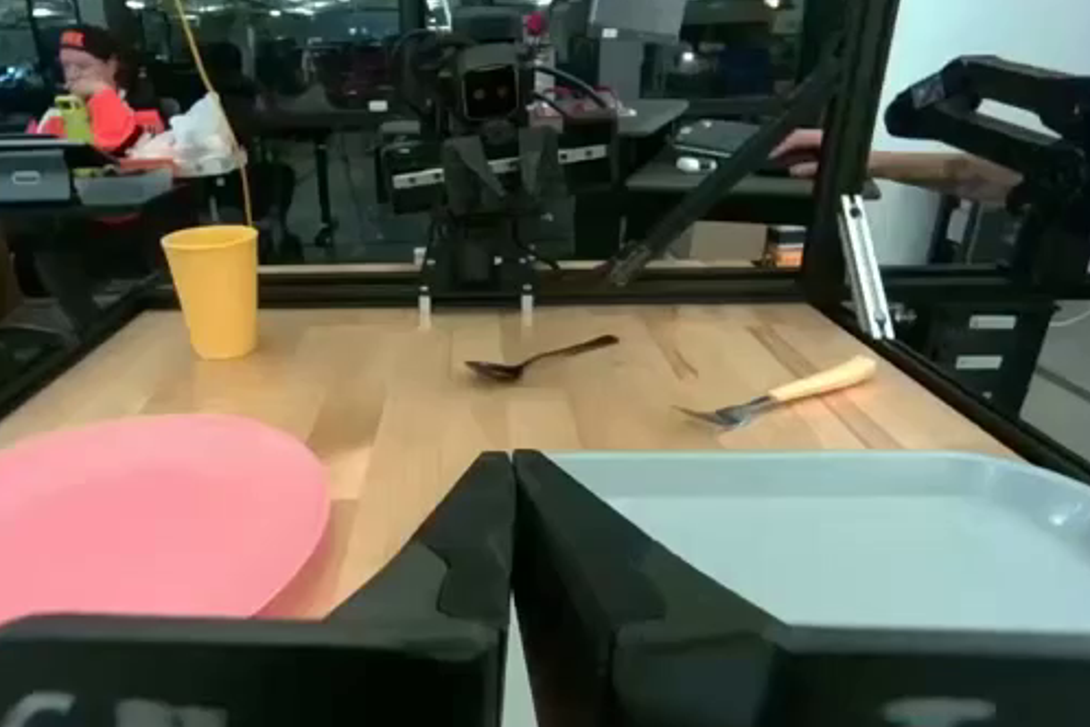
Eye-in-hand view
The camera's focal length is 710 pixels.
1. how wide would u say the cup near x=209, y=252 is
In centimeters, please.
6.7
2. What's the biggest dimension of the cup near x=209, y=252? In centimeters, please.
11.9
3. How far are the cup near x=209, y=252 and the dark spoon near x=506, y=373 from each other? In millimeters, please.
273
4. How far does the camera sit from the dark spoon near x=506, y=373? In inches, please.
23.1
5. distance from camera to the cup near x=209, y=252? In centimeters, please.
60.3
